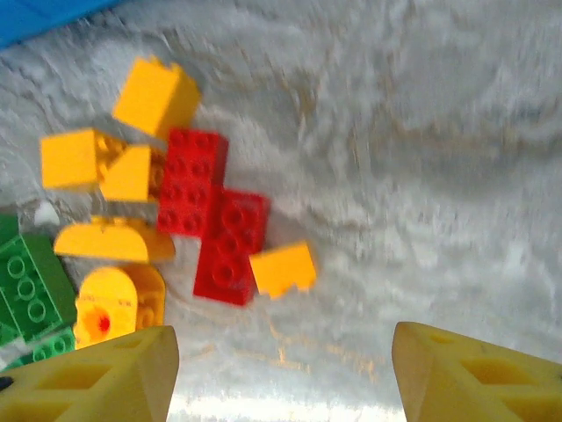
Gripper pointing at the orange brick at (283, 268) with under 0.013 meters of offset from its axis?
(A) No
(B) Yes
A
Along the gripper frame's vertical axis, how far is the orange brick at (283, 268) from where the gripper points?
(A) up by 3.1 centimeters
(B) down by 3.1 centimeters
B
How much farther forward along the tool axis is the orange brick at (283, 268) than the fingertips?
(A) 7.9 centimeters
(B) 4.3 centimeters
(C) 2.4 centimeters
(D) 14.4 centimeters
A
